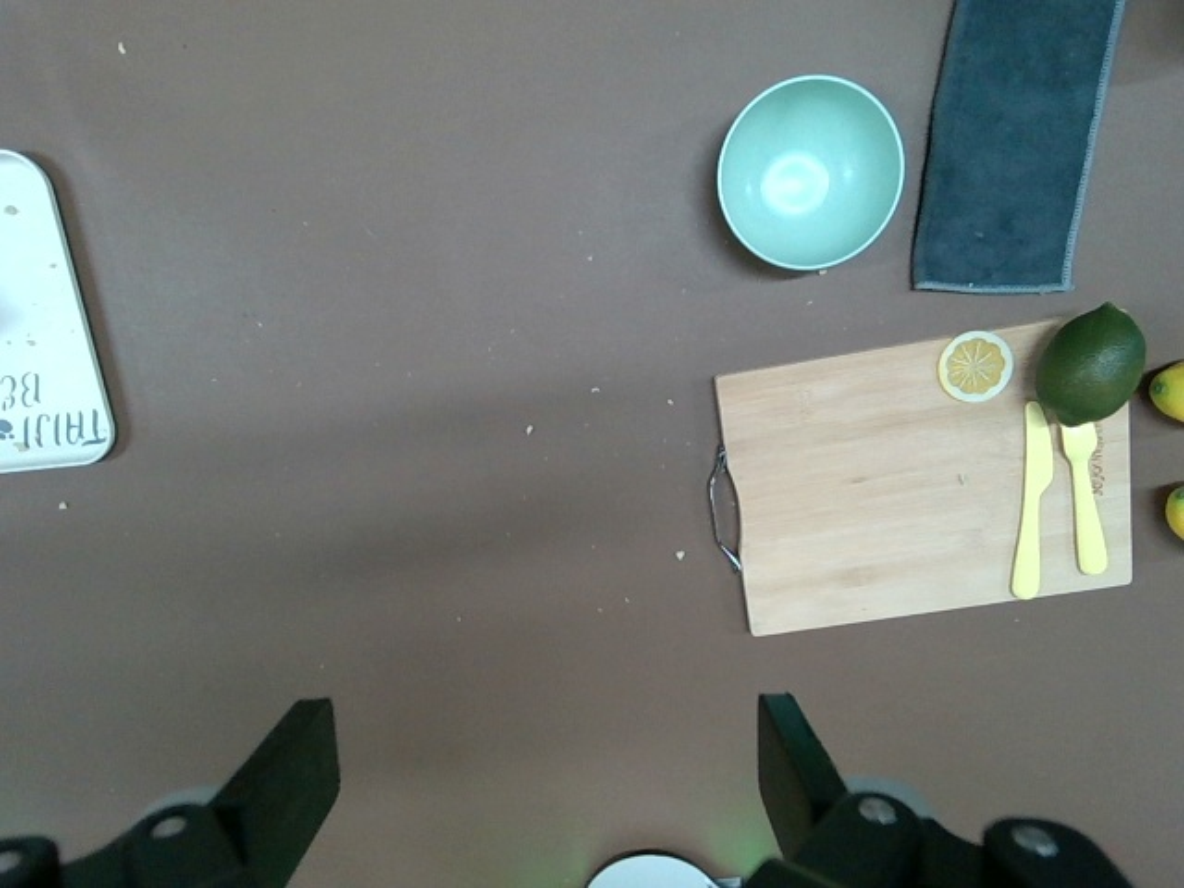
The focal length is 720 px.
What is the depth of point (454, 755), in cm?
69.5
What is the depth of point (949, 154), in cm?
55.0
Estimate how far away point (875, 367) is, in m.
0.58
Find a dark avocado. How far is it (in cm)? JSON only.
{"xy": [1088, 361], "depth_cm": 51.8}
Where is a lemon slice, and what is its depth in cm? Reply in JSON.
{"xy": [974, 365], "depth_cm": 57.4}
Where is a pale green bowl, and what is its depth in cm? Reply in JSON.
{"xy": [811, 172], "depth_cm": 55.4}
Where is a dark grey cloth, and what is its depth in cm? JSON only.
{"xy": [1018, 139], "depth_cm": 54.6}
